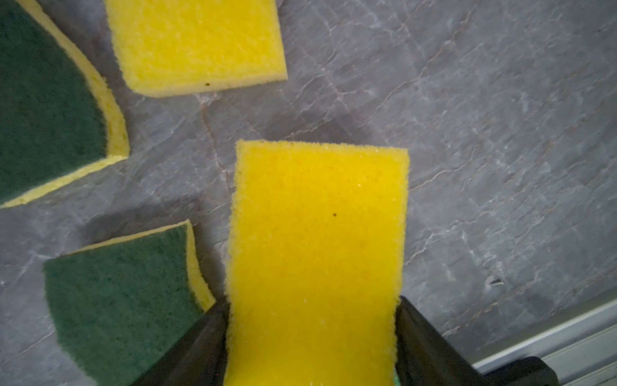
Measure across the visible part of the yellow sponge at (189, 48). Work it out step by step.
Real size ≈ 7.0 cm
Opposite edges: (114, 48), (282, 48)
Size in the image = 282 − 114 = 168 px
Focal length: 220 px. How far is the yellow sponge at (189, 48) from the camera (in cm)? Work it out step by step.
Depth = focal length × real size ÷ size in the image = 220 × 7.0 ÷ 168 = 9.2 cm
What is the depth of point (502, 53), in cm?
11.7
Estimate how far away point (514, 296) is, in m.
0.14
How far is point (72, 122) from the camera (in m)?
0.09
